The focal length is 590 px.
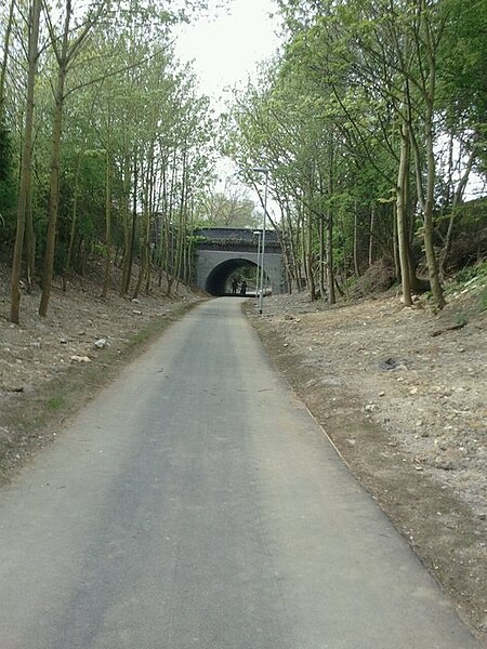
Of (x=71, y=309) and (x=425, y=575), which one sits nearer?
(x=425, y=575)

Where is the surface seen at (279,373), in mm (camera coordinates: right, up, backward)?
(725, -985, -11781)

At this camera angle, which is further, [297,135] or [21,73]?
[297,135]

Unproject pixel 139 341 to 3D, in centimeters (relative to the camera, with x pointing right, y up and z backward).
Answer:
(-276, -44, -1559)

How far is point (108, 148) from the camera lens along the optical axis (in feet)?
73.2

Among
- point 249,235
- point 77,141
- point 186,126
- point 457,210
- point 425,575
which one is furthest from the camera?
point 249,235

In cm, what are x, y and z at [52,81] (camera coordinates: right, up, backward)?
(-598, 760, -1844)

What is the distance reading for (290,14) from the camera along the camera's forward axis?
15.6m

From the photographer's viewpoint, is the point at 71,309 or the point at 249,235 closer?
the point at 71,309

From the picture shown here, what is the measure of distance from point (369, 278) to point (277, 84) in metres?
9.23

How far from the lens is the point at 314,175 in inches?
1071

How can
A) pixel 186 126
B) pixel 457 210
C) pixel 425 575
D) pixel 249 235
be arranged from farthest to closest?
pixel 249 235, pixel 186 126, pixel 457 210, pixel 425 575

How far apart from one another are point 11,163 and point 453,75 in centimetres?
1286

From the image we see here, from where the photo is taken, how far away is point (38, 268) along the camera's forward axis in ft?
73.4

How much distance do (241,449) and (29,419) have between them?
8.40 feet

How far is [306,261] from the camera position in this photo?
35625mm

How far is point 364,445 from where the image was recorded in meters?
6.51

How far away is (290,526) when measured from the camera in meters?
4.44

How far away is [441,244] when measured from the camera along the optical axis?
22.1m

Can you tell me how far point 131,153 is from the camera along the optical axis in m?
25.2

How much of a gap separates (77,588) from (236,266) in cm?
7017

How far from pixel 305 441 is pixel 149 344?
9164 mm

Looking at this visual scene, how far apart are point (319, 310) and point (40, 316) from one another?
13.2 m
